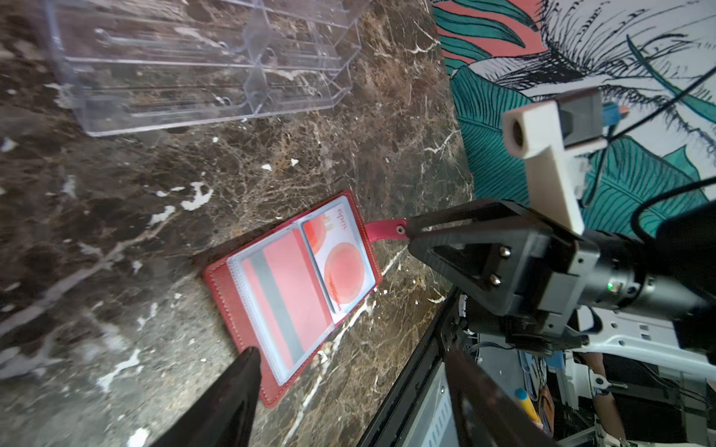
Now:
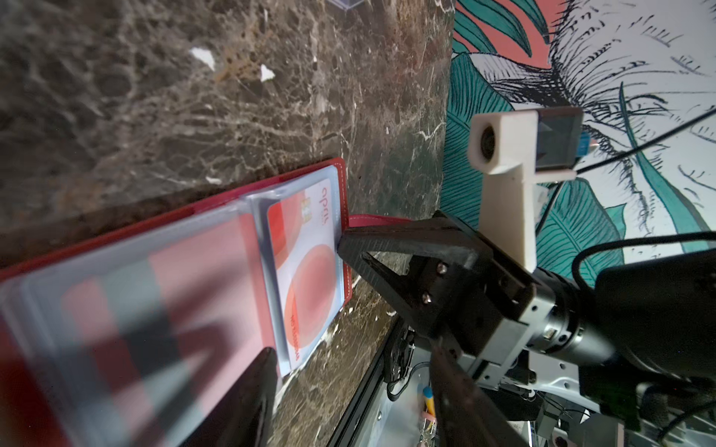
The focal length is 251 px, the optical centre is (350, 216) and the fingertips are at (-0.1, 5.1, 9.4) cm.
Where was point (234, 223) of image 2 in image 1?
[291, 234]
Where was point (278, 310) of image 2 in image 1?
[321, 279]
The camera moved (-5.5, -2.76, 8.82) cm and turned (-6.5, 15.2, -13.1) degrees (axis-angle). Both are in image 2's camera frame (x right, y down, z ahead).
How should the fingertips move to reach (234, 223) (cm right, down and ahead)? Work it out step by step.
Same point in image 1: (291, 234)
Lens distortion: small
Without the rotation = (291, 234) rotated by (6.5, -15.2, 13.1) degrees = (215, 182)
Parallax in y = 182 − 223 = -41 px
Pixels from centre = 182 − 216 = -34 px
Depth = (focal length × move down − pixels from centre × move ahead) / parallax = (251 × (-2.76) − (-34) × 8.82) / (-41) = (-692.76 − (-299.88)) / (-41) = -392.88 / (-41) = 9.6 cm
Right of the camera = (x − centre x) × depth / focal length = (234 − 350) × 9.6 / 251 = -4.4 cm
Down from the camera = (y − centre y) × depth / focal length = (223 − 216) × 9.6 / 251 = 0.3 cm
Offset = (right, down, depth) − fingertips = (-4.4, 0.3, 9.6) − (-0.1, 5.1, 9.4) = (-4.3, -4.8, 0.2) cm
Would closing now pinch that exact spot? no
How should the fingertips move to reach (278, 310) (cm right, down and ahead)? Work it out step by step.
Same point in image 1: (321, 279)
Lens distortion: small
Without the rotation = (321, 279) rotated by (6.5, -15.2, 13.1) degrees = (240, 237)
Parallax in y = 237 − 310 = -73 px
Pixels from centre = 237 − 216 = 21 px
Depth = (focal length × move down − pixels from centre × move ahead) / parallax = (251 × (-2.76) − 21 × 8.82) / (-73) = (-692.76 − 185.22) / (-73) = -877.98 / (-73) = 12.0 cm
Right of the camera ≈ -3.5 cm
Down from the camera ≈ 4.2 cm
Offset = (right, down, depth) − fingertips = (-3.5, 4.2, 12.0) − (-0.1, 5.1, 9.4) = (-3.4, -0.9, 2.6) cm
Would closing now pinch that exact spot? no
